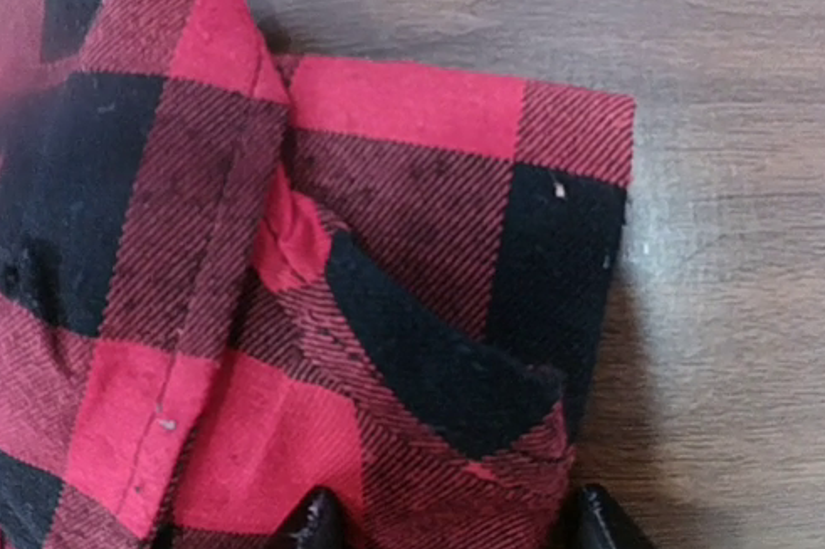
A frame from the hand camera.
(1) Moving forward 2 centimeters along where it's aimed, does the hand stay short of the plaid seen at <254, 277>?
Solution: No
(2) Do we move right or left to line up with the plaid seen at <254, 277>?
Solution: Left
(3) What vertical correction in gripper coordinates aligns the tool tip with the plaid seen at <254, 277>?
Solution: Up 4.5 centimeters
